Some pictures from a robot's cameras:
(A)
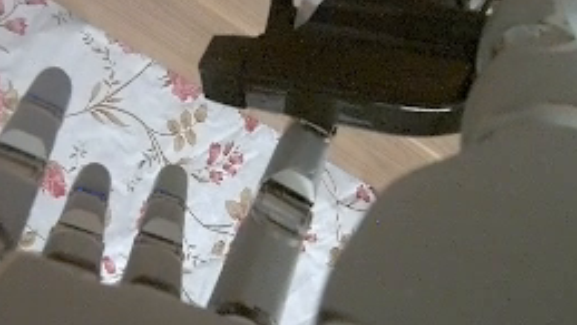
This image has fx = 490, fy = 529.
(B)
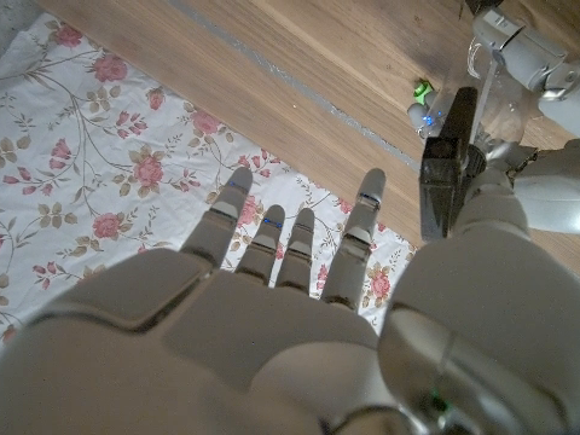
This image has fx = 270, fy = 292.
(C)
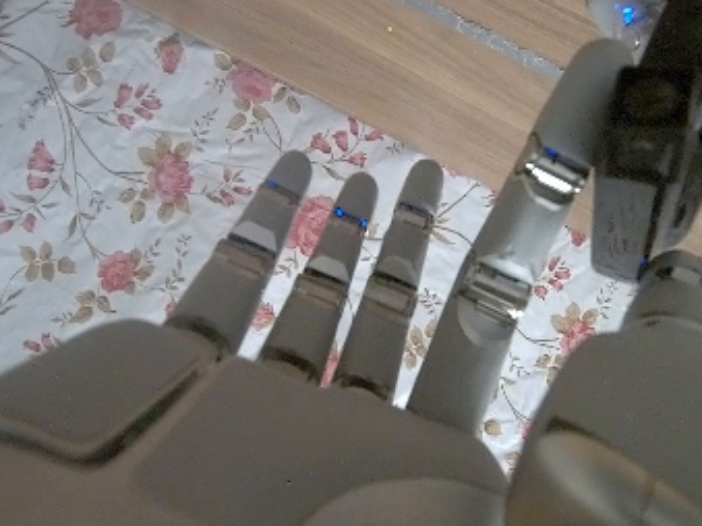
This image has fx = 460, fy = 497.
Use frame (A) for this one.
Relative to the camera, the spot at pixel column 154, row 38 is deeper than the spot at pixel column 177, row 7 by 7 centimeters.
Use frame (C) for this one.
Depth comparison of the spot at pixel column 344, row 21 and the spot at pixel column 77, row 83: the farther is the spot at pixel column 77, row 83.
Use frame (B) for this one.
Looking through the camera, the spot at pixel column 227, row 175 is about 62 centimeters away.
